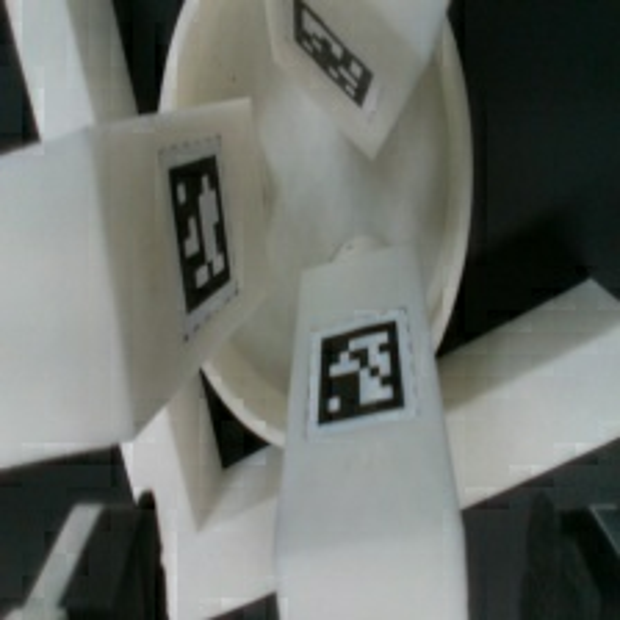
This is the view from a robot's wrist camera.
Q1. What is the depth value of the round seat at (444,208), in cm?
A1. 14.4 cm

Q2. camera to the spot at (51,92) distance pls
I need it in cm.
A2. 14.5 cm

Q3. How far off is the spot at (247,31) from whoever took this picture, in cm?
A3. 15.0 cm

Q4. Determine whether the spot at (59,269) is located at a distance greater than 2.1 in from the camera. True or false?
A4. true

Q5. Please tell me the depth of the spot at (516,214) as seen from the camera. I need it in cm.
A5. 16.0 cm

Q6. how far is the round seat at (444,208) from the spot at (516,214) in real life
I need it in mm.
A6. 35 mm

